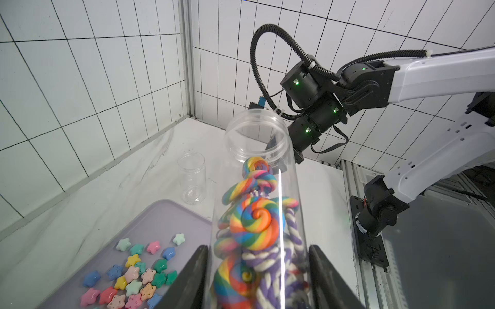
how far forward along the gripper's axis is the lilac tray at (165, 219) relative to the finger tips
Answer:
239 millimeters
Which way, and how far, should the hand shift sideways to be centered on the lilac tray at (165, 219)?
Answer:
213 millimeters left
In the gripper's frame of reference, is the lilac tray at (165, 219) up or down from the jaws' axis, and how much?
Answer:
224 millimeters down
